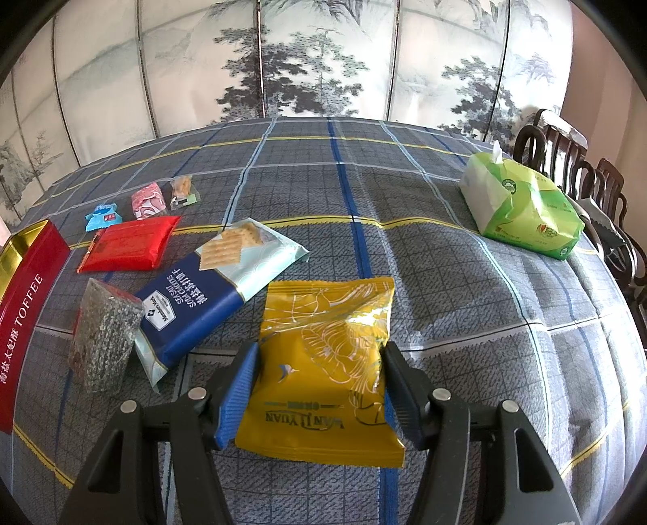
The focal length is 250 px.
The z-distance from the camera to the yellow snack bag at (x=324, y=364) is 0.10 metres.
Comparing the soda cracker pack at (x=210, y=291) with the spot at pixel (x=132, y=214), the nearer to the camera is the soda cracker pack at (x=210, y=291).
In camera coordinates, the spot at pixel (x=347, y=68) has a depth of 0.66 metres.
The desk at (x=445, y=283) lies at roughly 0.15 metres from the camera.
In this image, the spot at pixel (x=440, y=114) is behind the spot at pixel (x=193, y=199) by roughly 0.58 metres.
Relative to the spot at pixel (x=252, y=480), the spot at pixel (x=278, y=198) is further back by 0.13 metres.
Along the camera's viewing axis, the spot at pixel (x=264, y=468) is 0.09 metres out.
